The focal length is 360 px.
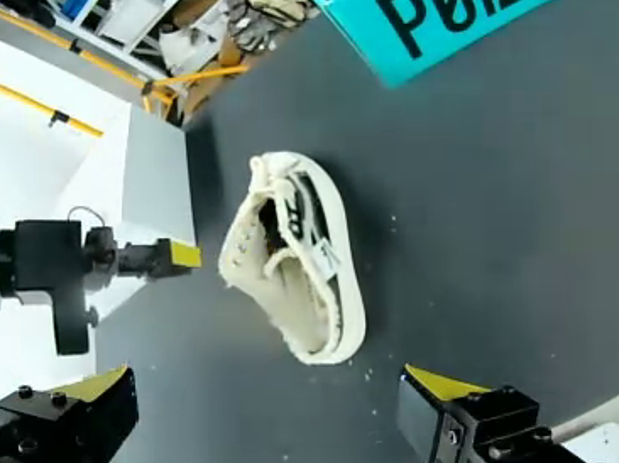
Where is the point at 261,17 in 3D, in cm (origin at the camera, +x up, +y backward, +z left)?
(111.4, -160.6, 21.9)

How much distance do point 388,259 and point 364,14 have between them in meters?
0.259

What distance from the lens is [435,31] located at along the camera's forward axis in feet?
1.153

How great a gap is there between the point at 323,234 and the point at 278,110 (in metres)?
0.279

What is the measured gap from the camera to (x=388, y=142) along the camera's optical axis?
40.6 centimetres

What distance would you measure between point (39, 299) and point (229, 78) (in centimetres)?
208.2

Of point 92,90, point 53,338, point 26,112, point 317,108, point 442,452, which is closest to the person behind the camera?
point 442,452

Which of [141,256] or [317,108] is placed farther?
[317,108]

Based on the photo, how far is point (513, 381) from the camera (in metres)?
0.253

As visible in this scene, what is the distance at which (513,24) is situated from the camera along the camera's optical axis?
13.51 inches

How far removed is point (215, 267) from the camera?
20.05 inches

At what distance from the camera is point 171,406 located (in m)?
0.476

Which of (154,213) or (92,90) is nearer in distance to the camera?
(154,213)

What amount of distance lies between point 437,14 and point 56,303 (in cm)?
46.9

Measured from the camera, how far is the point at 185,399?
46.4 cm

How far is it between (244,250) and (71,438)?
30.7 centimetres

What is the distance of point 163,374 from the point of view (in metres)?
0.509

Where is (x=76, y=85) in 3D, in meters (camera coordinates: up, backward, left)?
(0.958, -1.772, 1.433)

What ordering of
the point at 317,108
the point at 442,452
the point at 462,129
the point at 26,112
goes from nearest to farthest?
the point at 442,452 < the point at 462,129 < the point at 317,108 < the point at 26,112

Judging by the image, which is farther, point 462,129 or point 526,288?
point 462,129

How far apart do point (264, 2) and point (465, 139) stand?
1583mm

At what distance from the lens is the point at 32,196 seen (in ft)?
4.646

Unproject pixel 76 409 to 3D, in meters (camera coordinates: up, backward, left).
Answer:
(-0.043, -0.065, 0.055)
